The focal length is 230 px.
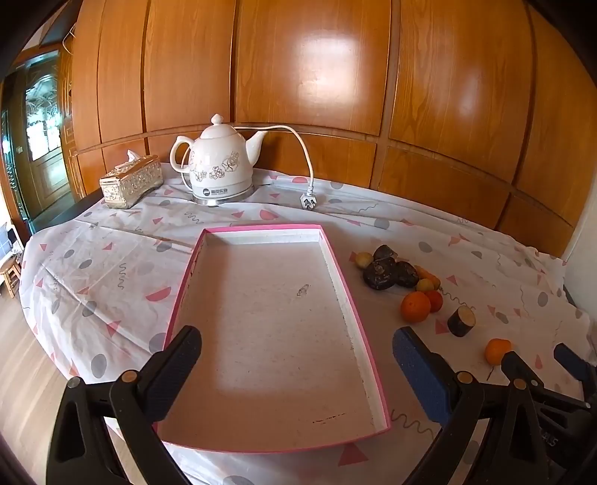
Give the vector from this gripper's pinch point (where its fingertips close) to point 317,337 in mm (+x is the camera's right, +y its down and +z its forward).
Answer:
(23, 47, 102)

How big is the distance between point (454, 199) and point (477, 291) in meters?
0.27

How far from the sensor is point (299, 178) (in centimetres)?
53.5

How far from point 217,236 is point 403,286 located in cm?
29.2

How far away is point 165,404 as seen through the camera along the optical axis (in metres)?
0.06

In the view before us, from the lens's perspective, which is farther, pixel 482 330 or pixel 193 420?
pixel 482 330

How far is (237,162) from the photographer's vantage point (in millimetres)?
438

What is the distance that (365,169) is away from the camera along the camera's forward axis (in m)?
0.50

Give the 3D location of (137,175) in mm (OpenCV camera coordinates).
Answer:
(-424, -224, 473)

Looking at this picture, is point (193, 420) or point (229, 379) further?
point (229, 379)

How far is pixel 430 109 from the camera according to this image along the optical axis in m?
0.36

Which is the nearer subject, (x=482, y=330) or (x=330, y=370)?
(x=330, y=370)

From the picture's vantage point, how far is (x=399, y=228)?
40.8 cm

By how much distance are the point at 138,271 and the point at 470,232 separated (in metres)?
0.70

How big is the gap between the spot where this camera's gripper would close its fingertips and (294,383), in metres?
0.10

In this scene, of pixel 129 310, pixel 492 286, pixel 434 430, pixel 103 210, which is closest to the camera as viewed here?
pixel 434 430

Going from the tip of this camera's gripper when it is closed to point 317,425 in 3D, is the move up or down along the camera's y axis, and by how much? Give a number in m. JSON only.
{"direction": "down", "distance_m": 0.107}

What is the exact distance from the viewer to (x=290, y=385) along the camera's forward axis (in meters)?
0.19

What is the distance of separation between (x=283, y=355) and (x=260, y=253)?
0.17m

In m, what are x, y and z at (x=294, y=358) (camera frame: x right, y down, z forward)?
(-0.002, 0.097, 0.212)

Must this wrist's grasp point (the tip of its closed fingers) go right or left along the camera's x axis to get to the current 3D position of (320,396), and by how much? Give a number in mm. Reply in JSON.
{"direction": "right", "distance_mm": 22}

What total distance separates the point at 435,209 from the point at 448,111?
24.8cm

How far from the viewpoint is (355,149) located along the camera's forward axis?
0.48m

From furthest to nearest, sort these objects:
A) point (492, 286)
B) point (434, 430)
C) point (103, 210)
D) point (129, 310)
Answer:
point (103, 210) → point (492, 286) → point (129, 310) → point (434, 430)

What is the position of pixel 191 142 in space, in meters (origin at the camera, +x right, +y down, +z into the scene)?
(-0.235, -0.266, 0.430)

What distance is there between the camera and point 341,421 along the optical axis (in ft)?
0.53

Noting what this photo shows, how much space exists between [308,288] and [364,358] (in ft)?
0.39
